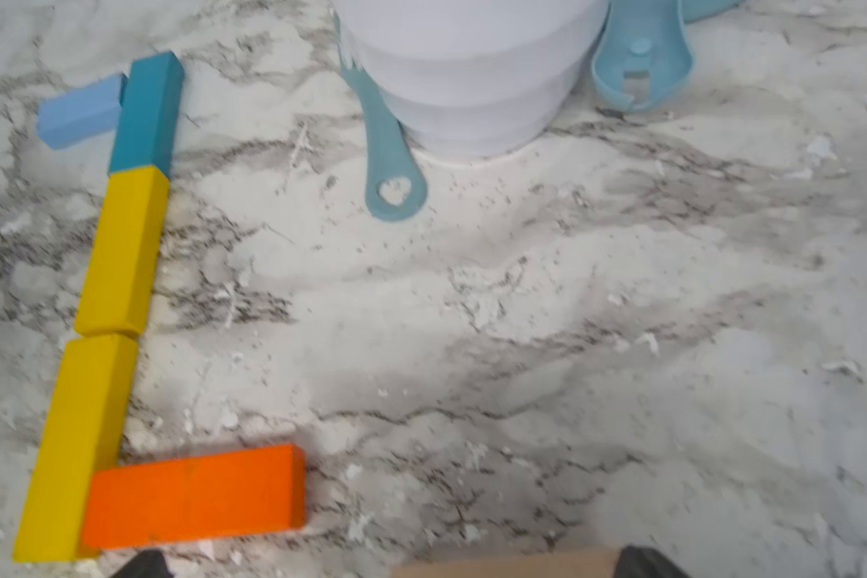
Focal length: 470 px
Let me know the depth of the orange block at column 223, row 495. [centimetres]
18.0 centimetres
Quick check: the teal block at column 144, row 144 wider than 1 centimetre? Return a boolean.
True
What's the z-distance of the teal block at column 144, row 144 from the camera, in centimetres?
27.1 centimetres
